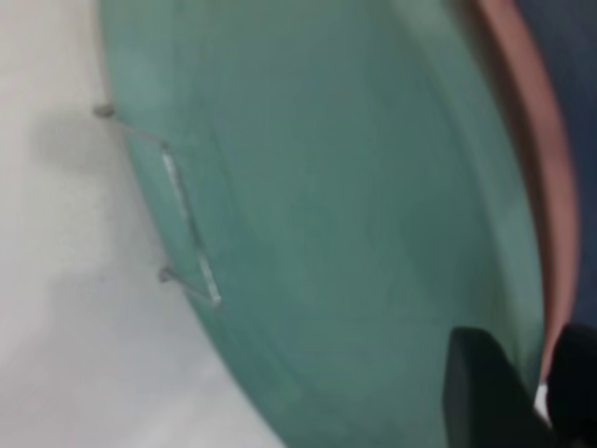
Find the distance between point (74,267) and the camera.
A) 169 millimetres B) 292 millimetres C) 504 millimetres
B) 292 millimetres

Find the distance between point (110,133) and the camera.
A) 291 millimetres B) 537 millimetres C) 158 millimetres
A) 291 millimetres

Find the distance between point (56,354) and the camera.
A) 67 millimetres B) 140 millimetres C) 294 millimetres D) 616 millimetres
C) 294 millimetres

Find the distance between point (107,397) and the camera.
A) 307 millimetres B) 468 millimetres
A) 307 millimetres

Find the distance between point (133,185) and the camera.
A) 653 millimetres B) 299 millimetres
B) 299 millimetres

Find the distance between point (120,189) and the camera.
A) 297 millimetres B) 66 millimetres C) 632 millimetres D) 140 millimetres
A) 297 millimetres

